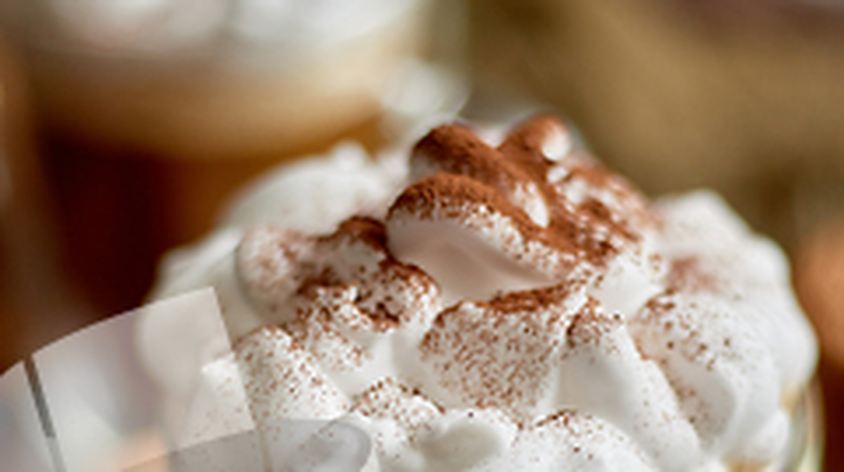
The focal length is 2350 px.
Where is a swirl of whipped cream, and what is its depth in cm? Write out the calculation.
Location: (506, 333)
Edge pixels: (169, 270), (793, 389)
Size in the image = √((793 - 169)² + (389 - 270)²) = 635 px
Actual size ≈ 7.7 cm
Distance = focal length · actual size / size in the image = 2350 · 7.7 / 635 = 28.5 cm
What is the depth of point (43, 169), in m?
0.437
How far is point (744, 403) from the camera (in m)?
0.282
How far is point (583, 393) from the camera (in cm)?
28.1
